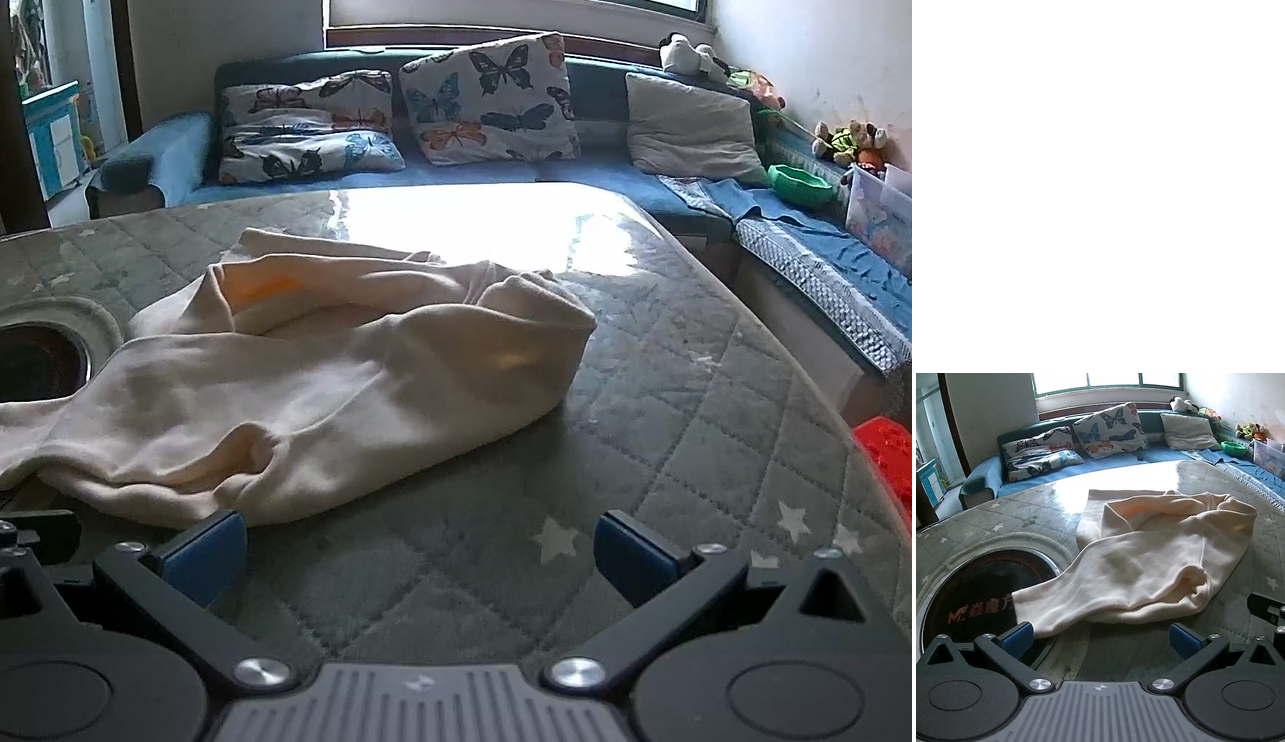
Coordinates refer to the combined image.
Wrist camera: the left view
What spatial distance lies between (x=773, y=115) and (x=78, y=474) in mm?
2599

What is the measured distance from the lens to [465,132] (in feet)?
5.699

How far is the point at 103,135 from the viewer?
333.1cm

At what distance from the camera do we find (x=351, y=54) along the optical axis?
5.553 ft

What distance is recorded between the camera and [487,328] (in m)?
0.271

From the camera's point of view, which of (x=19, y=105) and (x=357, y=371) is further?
(x=19, y=105)

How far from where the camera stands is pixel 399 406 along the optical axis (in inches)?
10.12

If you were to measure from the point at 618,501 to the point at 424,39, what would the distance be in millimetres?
2313

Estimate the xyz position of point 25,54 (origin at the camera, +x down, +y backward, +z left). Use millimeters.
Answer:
(-2186, -2247, 2831)

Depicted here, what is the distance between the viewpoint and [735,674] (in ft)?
0.170

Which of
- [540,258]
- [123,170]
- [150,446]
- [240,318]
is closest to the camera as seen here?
[150,446]

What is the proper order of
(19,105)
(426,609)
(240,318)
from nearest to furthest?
(426,609) → (240,318) → (19,105)

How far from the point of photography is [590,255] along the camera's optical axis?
0.444 m

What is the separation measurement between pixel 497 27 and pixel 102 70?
127.21 inches

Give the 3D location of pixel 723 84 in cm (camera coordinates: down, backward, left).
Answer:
(-124.6, -189.2, -118.0)

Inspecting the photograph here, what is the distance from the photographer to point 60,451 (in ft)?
0.664

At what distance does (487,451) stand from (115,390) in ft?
0.652

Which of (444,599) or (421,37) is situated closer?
(444,599)

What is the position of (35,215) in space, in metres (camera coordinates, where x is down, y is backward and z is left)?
(-0.789, -1.976, 2.057)

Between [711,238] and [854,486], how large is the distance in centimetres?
148.9

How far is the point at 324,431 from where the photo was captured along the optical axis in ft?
0.788

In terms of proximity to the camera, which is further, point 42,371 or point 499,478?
point 42,371

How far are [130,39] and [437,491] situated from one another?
7.368 ft
